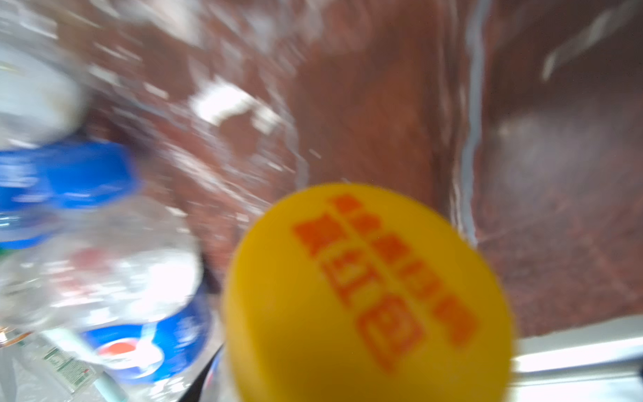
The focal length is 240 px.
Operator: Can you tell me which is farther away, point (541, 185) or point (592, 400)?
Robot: point (592, 400)
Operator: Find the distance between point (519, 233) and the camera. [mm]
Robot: 84
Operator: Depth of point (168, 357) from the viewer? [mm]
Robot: 115
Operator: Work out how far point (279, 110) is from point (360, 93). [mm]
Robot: 31
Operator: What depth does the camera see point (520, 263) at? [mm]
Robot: 89
